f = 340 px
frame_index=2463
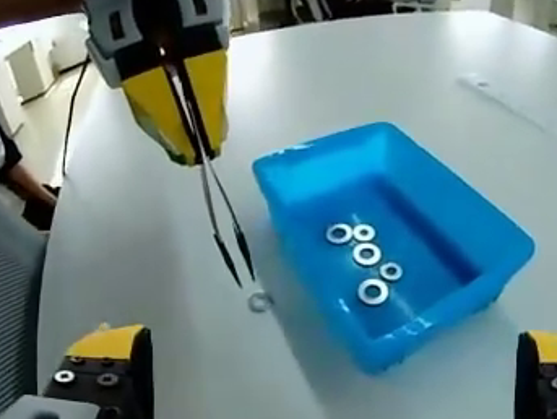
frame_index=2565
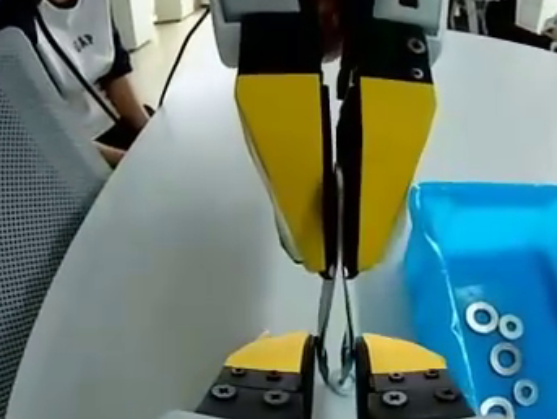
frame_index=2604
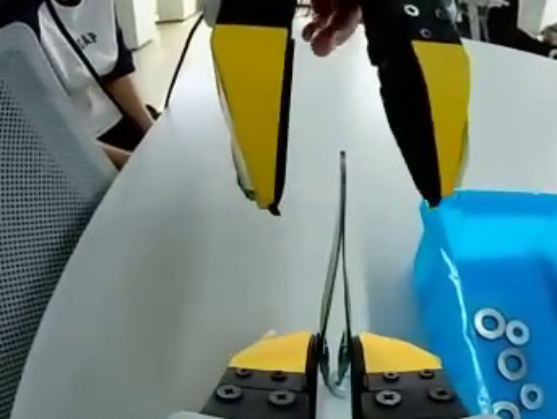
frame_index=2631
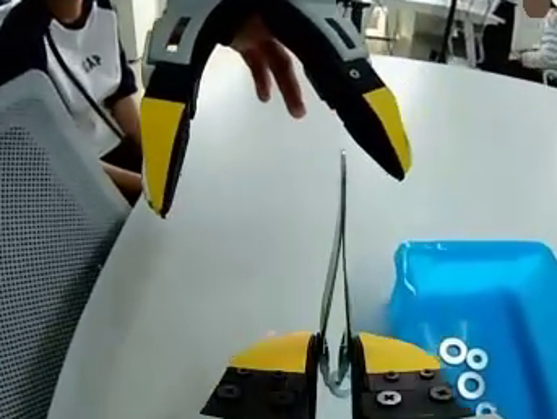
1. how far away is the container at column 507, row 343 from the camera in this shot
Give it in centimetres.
18.9 cm
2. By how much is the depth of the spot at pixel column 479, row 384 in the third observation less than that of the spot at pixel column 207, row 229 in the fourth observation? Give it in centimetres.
19.1 cm
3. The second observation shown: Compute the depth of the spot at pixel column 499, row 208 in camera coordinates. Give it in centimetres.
16.5 cm
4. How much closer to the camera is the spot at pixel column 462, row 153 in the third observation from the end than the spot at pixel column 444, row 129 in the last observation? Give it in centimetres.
15.1 cm
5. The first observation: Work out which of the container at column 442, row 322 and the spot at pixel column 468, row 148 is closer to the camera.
the container at column 442, row 322
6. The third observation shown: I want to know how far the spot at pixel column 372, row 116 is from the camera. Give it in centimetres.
32.7 cm
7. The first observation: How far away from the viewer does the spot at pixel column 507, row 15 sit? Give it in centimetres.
222.7 cm
